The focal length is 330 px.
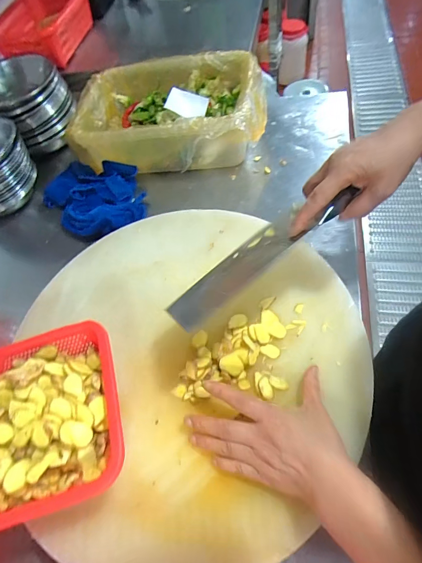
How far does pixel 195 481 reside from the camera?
1.143 feet

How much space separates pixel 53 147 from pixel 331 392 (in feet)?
2.454

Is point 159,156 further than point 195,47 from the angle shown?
No

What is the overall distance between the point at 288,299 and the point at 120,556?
1.079 feet

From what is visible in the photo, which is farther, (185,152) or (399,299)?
(185,152)

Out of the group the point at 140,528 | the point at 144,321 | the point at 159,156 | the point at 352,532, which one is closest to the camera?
the point at 352,532

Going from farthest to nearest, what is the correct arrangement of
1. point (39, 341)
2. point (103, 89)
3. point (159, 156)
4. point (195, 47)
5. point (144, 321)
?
point (195, 47) > point (103, 89) > point (159, 156) > point (144, 321) > point (39, 341)

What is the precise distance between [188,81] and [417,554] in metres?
0.787

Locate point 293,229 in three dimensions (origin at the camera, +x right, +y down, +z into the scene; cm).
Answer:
(8.7, -5.5, 35.0)

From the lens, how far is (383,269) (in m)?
0.527

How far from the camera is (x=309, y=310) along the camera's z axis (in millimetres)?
422

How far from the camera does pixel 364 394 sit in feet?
1.185

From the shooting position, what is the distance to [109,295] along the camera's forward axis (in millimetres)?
483

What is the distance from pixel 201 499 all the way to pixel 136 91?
772mm

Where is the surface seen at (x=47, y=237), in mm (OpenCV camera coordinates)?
(-380, -101, 771)

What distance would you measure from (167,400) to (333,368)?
19.7 centimetres

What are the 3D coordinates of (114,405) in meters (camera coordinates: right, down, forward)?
(-0.098, 0.127, 0.340)

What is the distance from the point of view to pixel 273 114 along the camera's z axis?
0.713 m

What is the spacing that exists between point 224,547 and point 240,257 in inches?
11.42

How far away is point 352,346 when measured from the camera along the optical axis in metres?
0.387

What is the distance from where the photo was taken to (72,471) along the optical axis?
0.340 meters

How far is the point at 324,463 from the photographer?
295mm

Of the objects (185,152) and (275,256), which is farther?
(185,152)
